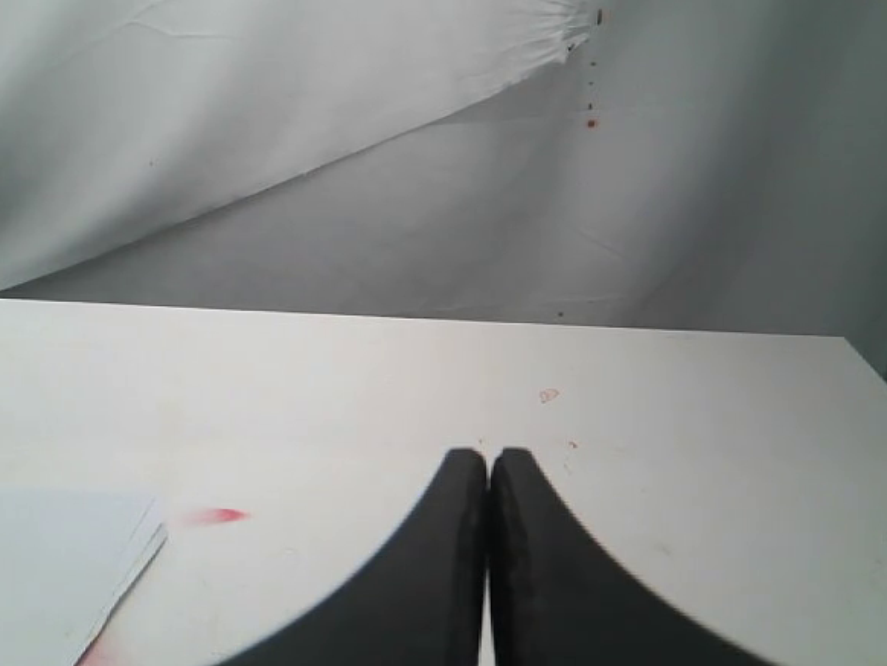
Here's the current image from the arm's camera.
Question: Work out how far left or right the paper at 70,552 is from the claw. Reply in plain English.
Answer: My estimate is 21.1cm left.

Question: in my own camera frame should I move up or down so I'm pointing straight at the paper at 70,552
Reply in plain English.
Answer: Go down.

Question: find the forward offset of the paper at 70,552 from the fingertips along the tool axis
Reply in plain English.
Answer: 23.3cm forward.

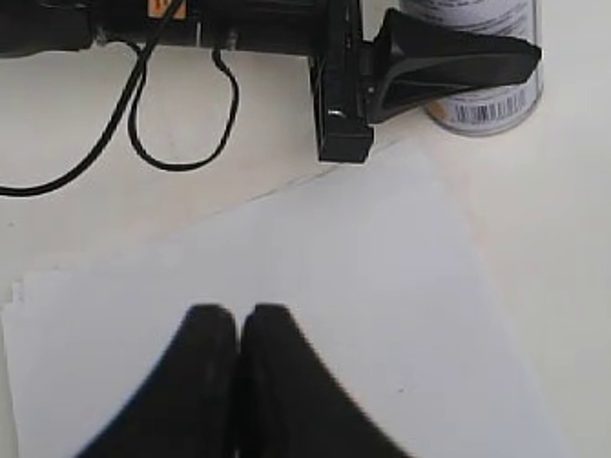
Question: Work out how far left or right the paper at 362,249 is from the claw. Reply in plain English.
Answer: My estimate is 6.6cm right.

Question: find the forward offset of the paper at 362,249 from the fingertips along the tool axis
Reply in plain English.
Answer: 28.1cm forward.

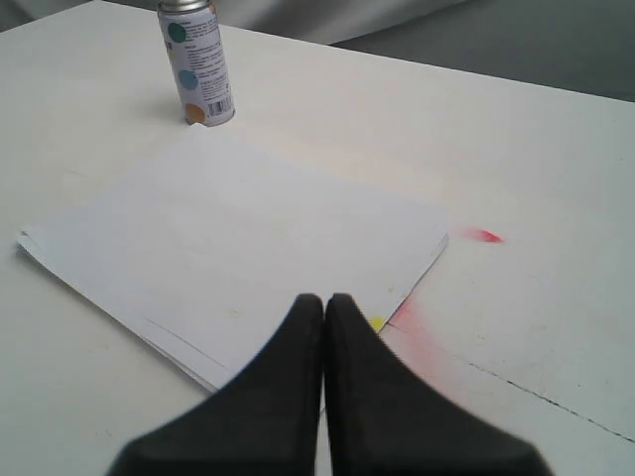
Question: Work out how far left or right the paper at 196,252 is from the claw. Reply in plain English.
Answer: My estimate is 9.7cm left.

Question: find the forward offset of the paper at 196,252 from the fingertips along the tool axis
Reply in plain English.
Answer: 26.8cm forward.

